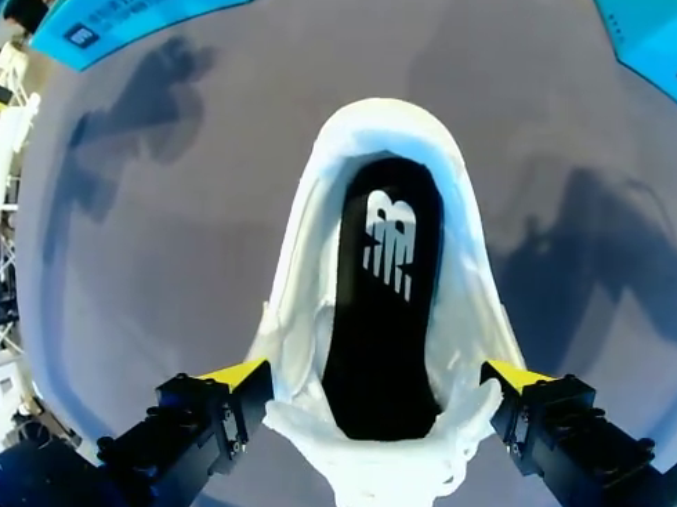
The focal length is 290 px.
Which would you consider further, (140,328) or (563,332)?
(140,328)

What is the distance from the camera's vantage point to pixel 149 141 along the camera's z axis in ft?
0.763

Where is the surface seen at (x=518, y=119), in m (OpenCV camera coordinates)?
(0.139, -0.109, 0.181)

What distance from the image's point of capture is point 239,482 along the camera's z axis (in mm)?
236

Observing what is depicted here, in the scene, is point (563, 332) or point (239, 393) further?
point (563, 332)

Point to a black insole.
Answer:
[379,307]

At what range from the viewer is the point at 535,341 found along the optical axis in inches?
7.36

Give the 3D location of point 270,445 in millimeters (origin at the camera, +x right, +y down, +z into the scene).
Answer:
(-70, 178, 226)

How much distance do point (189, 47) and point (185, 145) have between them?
0.407ft

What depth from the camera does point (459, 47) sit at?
0.185 m

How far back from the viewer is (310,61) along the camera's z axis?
20.5 centimetres

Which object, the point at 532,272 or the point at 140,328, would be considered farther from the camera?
the point at 140,328

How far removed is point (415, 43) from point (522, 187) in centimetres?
14.9

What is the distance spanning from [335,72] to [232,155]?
10.5 centimetres

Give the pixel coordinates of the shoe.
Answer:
[462,278]

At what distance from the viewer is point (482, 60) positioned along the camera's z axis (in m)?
0.182

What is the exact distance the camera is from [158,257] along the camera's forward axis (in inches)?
9.20

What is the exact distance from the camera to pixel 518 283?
0.618ft

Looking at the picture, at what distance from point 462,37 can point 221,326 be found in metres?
0.321
